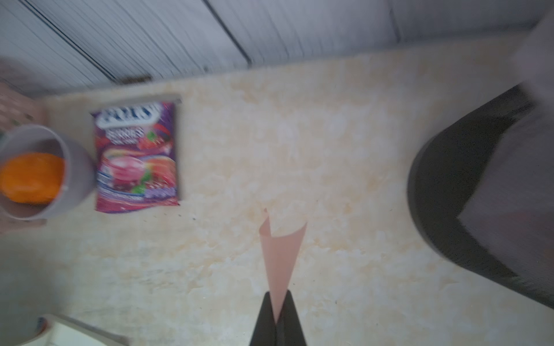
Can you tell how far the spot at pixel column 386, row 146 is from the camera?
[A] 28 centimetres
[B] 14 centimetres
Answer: A
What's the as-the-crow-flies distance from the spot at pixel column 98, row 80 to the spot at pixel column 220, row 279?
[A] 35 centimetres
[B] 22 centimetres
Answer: A
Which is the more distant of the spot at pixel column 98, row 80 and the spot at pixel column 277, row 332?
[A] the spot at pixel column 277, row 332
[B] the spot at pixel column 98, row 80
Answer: B
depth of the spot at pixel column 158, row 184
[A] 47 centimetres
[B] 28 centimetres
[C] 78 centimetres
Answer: B
